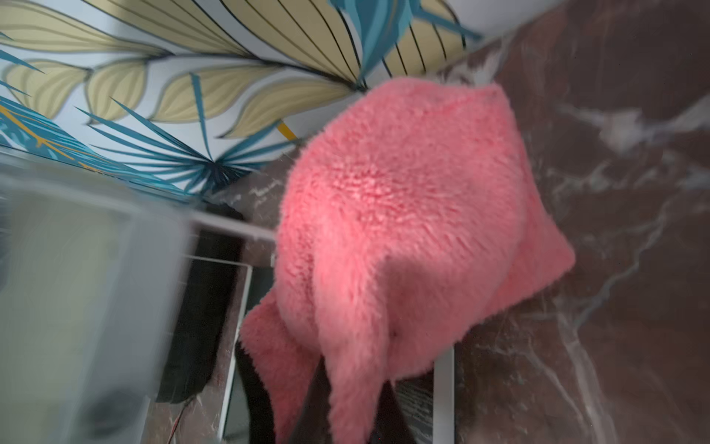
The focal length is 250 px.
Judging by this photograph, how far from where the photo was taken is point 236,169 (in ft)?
1.671

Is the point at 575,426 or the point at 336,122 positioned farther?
the point at 575,426

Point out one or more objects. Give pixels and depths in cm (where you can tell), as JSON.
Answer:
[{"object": "fluffy pink cloth", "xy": [403, 230]}, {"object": "white frame rod", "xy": [444, 384], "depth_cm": 16.0}]

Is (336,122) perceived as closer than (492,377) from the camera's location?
Yes

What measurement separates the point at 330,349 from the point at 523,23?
0.784 ft

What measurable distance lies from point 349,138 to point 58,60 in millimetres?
426

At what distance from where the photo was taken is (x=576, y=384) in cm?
12.1

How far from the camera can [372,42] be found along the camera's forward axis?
237 mm

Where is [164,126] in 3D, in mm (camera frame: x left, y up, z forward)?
(293, 135, 394)

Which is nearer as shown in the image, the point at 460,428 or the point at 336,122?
the point at 336,122

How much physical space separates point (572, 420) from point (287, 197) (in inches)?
6.50

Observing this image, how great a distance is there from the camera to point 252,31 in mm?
240

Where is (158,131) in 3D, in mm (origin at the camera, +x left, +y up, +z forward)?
(313, 132, 410)

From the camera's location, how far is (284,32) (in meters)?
0.237

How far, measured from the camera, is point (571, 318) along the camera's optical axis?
12.8cm

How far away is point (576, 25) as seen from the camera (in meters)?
0.157

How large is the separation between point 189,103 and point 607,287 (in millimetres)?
445

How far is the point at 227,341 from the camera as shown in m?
0.383
